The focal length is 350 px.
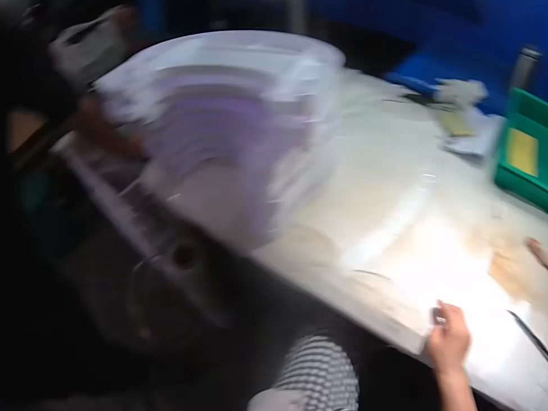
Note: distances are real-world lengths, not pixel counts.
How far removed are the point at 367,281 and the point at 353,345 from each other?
1.232m

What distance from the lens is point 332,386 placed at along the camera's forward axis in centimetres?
55.8

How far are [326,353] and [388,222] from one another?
286 millimetres

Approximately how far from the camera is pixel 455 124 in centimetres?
79.5

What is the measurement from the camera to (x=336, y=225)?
667 millimetres

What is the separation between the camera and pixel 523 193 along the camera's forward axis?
2.218 feet

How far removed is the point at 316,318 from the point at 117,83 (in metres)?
1.302

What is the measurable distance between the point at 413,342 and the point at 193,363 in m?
1.017

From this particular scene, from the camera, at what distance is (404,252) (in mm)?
622

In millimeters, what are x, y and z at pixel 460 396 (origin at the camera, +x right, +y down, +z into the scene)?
(275, 280, 400)

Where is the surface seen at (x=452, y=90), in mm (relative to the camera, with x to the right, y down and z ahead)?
(538, -367, 923)

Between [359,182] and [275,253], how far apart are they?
236 mm

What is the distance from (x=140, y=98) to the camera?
1.722ft

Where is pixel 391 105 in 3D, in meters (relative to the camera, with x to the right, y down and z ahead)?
(0.320, -0.283, 0.889)

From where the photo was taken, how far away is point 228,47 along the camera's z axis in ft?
2.003

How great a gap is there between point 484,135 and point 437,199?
271mm

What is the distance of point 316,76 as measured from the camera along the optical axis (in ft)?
1.671

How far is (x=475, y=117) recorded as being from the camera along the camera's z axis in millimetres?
810
